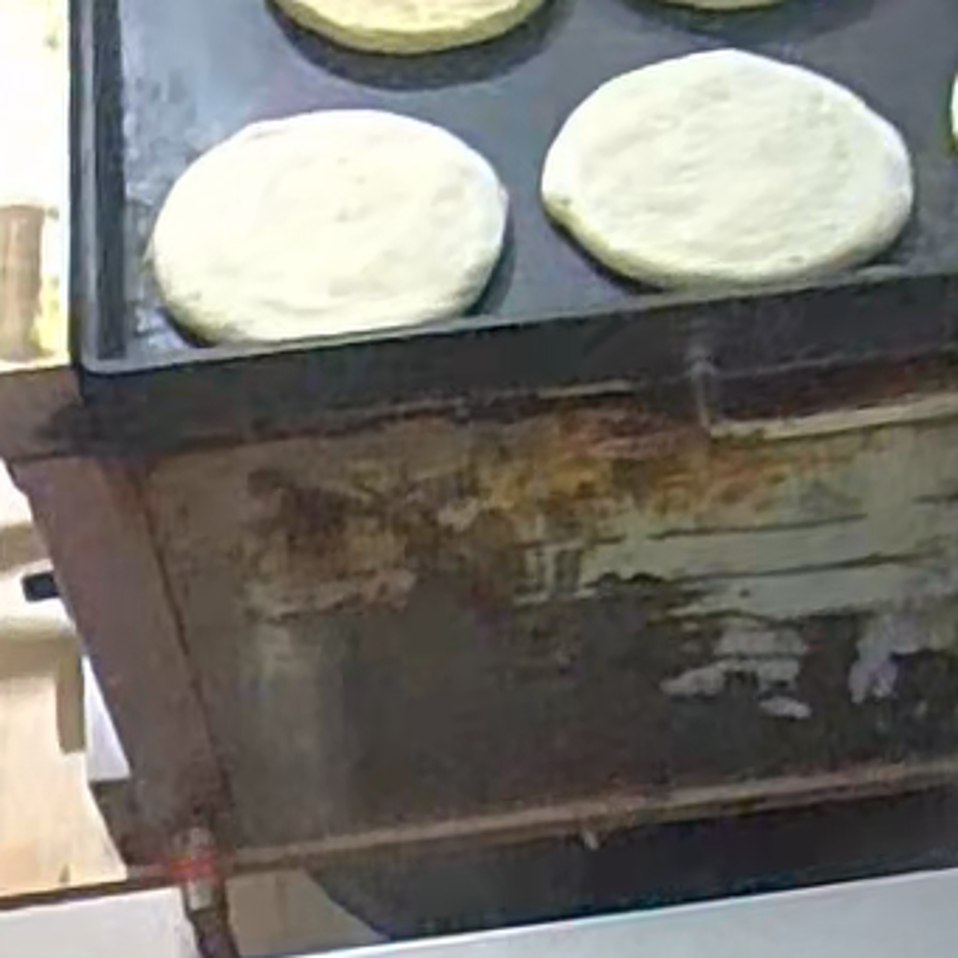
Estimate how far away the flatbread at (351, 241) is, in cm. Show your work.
Edges: (149, 245), (509, 205)
Actual size ≈ 13.1 cm
Size in the image = √((509 − 149)² + (245 − 205)²) = 362 px
Focal length ≈ 1700 px
Depth = focal length × actual size ÷ size in the image = 1700 × 13.1 ÷ 362 = 61.5 cm
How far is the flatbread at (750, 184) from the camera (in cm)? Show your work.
Edges: (541, 170), (912, 170)
Actual size ≈ 14.0 cm
Size in the image = 912 − 541 = 371 px
Depth = focal length × actual size ÷ size in the image = 1700 × 14.0 ÷ 371 = 64.2 cm
